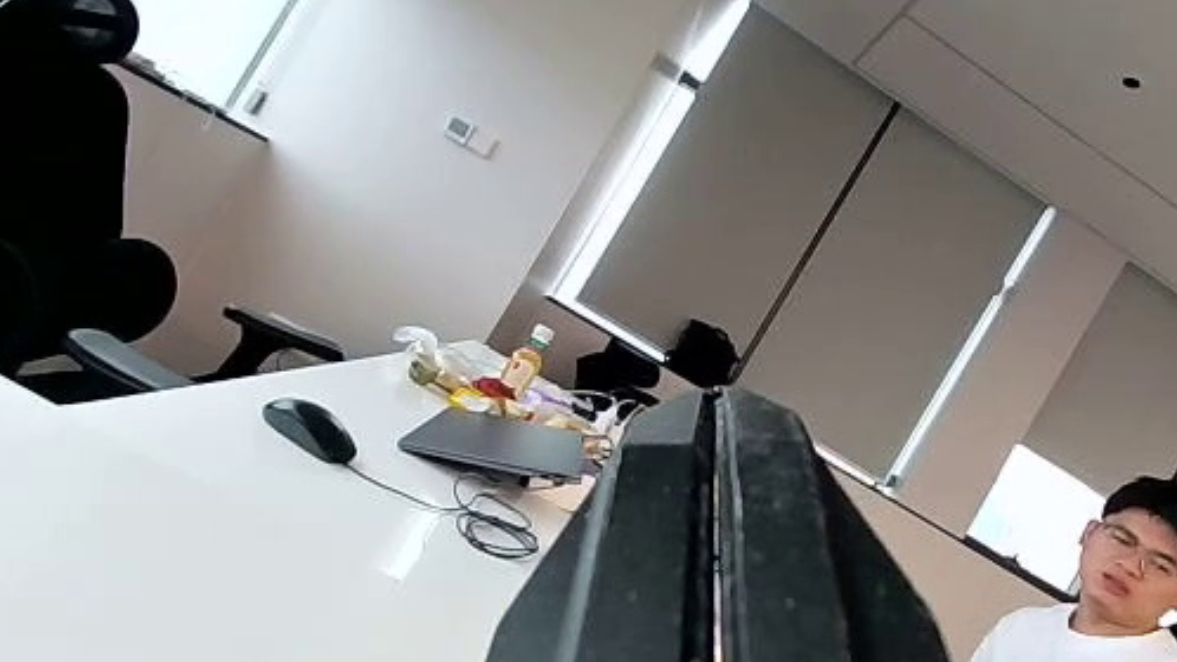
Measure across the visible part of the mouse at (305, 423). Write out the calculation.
Physical span: about 9.5 cm
Edges: (275, 403), (353, 455)
Span in pixels = sqrt((353 - 275)^2 + (455 - 403)^2) = 94 px
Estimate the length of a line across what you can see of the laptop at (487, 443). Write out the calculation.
Physical span: about 23.5 cm
Edges: (415, 430), (584, 462)
Span in pixels = sqrt((584 - 415)^2 + (462 - 430)^2) = 172 px
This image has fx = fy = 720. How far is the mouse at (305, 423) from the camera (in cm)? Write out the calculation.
Distance = focal length * physical span / span in pixels = 720 * 9.5 / 94 = 72.8 cm
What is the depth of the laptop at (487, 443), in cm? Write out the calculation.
Distance = focal length * physical span / span in pixels = 720 * 23.5 / 172 = 98.4 cm
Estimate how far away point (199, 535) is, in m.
0.500
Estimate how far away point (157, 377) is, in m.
0.976
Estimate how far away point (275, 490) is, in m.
0.621
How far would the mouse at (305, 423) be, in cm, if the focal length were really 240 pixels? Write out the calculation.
Distance = focal length * physical span / span in pixels = 240 * 9.5 / 94 = 24.3 cm
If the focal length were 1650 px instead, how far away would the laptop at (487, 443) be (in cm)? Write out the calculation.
Distance = focal length * physical span / span in pixels = 1650 * 23.5 / 172 = 225.4 cm
